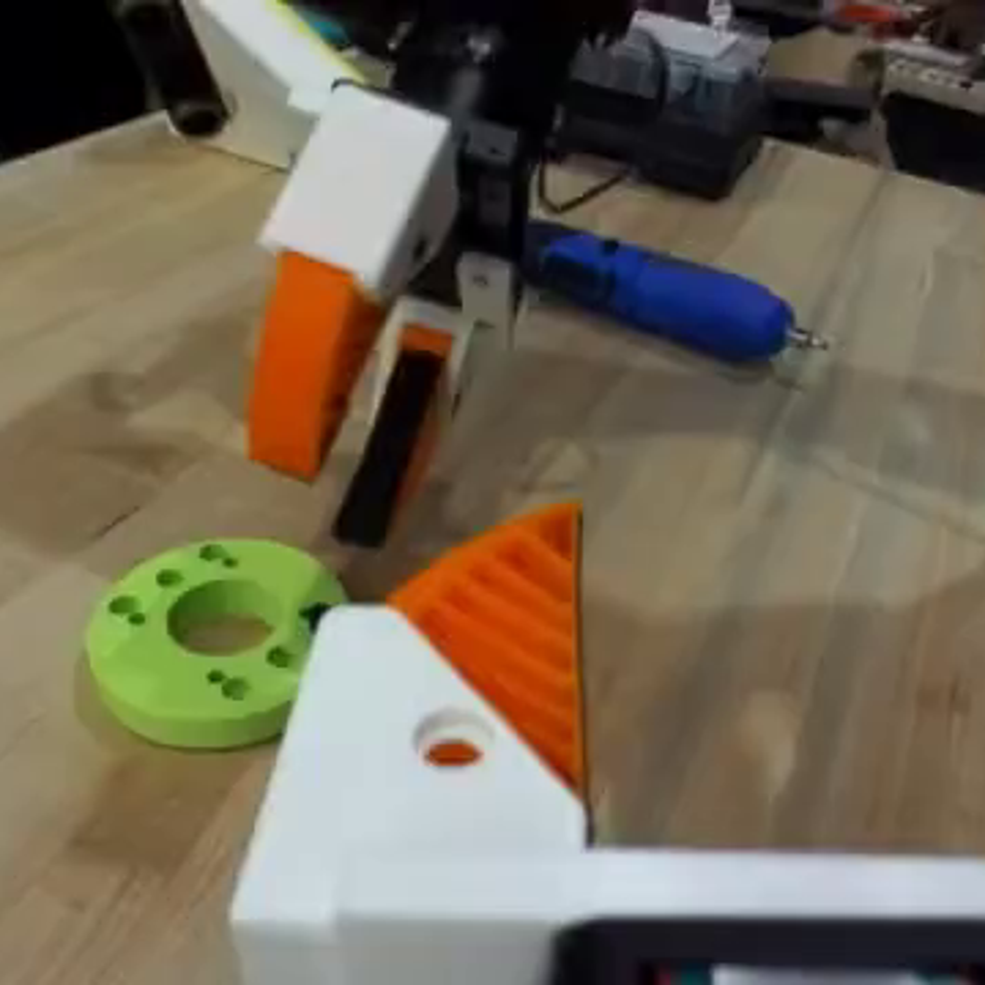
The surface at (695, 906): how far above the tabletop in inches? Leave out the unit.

7.7

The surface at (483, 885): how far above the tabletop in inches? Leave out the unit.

7.5

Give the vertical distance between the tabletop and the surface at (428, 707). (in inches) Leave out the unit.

7.0

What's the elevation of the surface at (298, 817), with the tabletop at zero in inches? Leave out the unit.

7.1

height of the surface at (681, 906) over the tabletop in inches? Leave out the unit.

7.7

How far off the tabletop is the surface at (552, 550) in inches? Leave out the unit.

6.8

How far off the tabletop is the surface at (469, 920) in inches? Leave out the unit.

7.5

